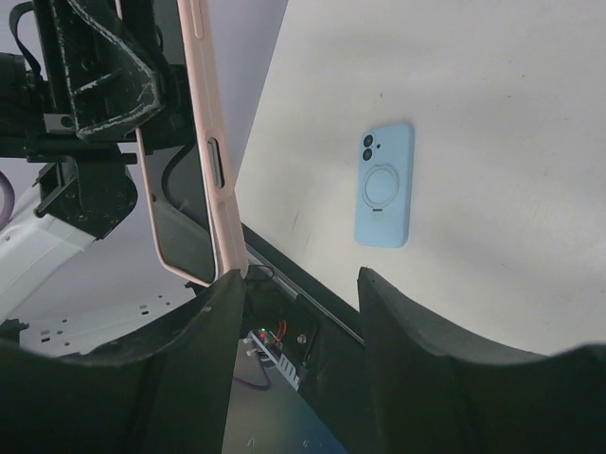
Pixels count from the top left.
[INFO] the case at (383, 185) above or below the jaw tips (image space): above
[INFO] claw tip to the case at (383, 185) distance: 32.9 cm
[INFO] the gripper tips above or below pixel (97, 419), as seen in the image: above
